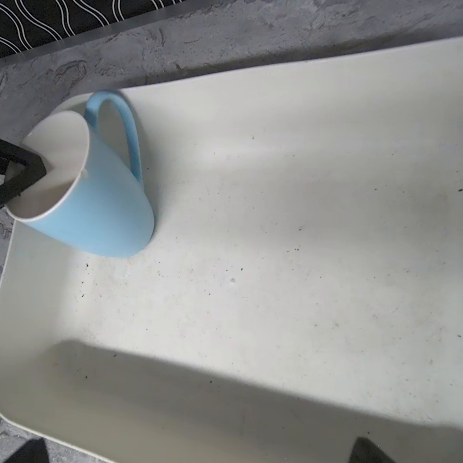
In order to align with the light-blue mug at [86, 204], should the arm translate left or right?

left

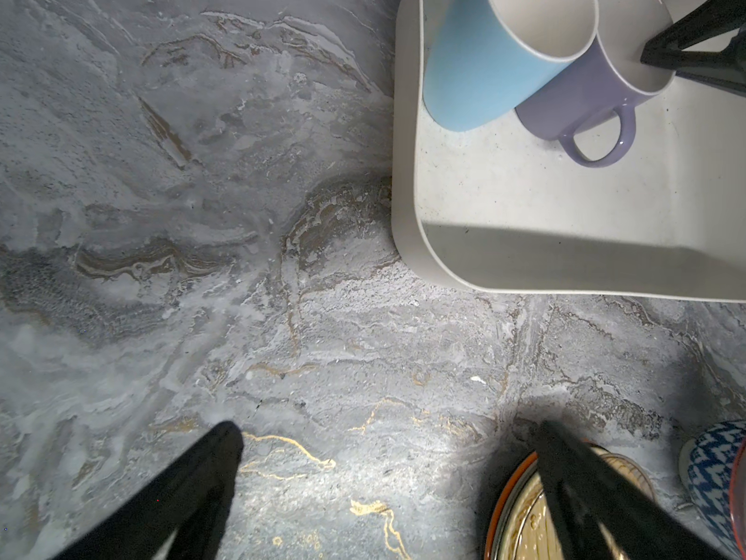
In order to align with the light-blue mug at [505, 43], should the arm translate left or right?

right

